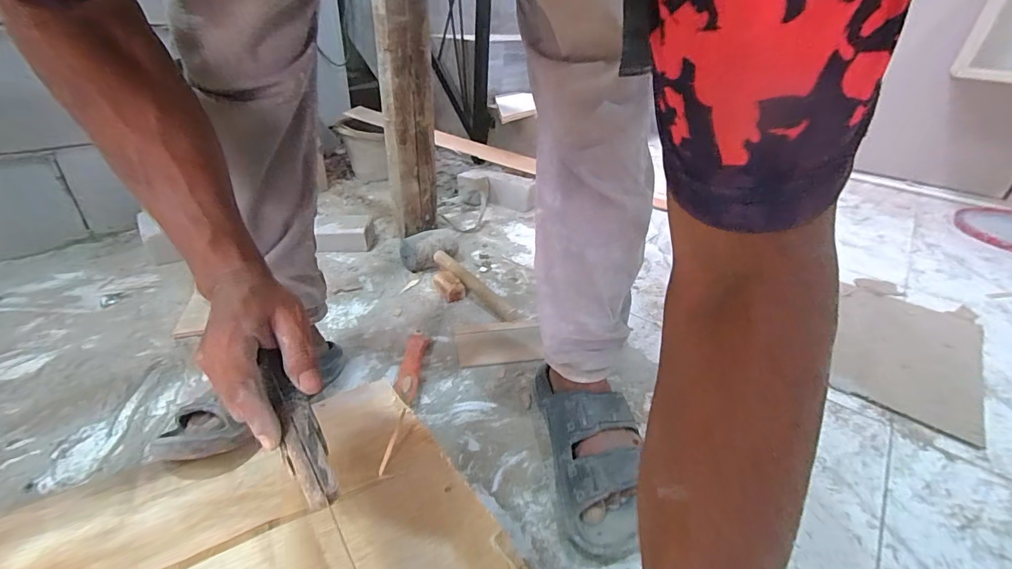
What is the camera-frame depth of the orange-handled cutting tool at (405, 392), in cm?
57.1
